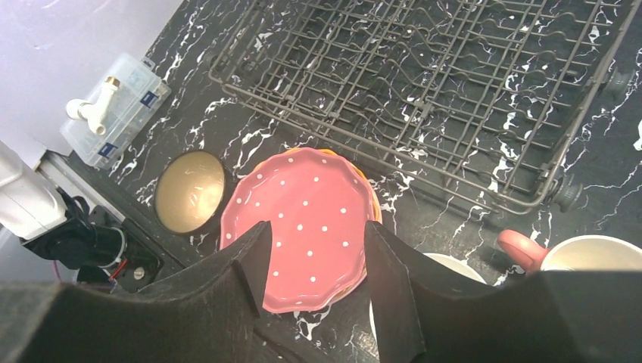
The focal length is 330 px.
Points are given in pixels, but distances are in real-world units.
How long would a straight line from pixel <237, 120> to pixel <530, 197> be? Tell me briefly. roughly 43 cm
does pixel <530, 197> exceed 60 cm in distance from the camera
True or false? false
Estimate the extra distance from the camera to pixel <237, 120> compared with pixel <294, 286>. Tell me briefly. Something like 17 cm.
Tell me the distance from the viewpoint to pixel <277, 92>. Tell me briefly. Close to 53 cm.
i need the depth for pixel <261, 42>
Tell me briefly. Somewhere near 56 cm.
how far pixel <261, 42> from pixel <277, 92>
Tell me briefly. It's about 11 cm.
What's the distance from my viewpoint to pixel <361, 268>? Tell me briefly. Close to 34 cm.
